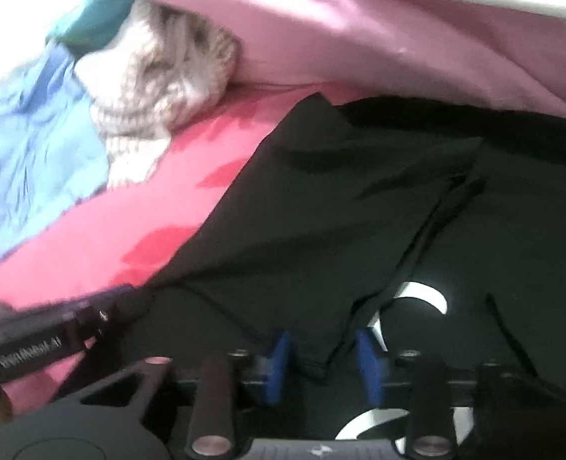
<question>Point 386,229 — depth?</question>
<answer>Point 386,229 sits about 182 mm away.</answer>
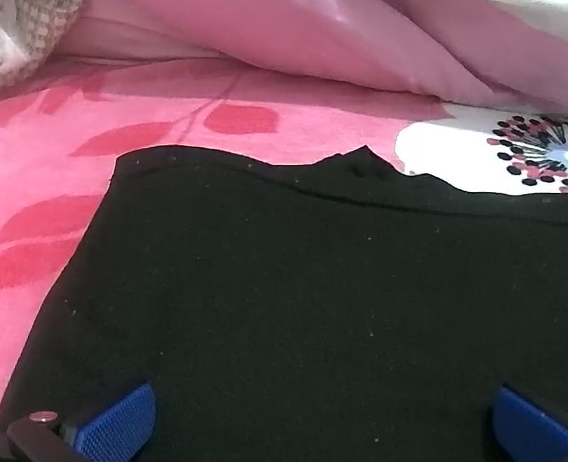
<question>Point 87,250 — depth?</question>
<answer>Point 87,250 sits about 201 mm away.</answer>
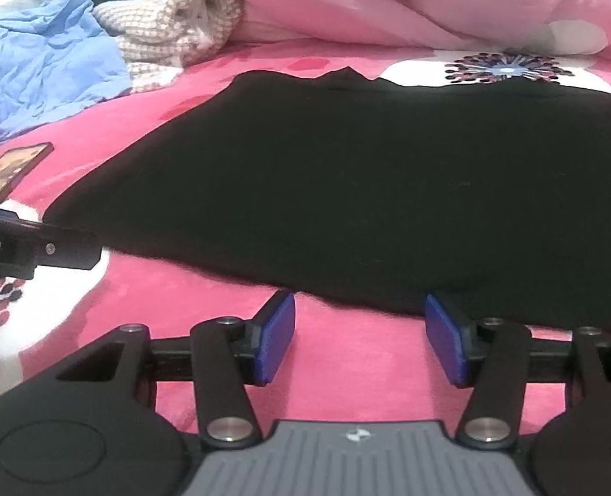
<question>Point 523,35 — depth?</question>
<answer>Point 523,35 sits about 398 mm away.</answer>
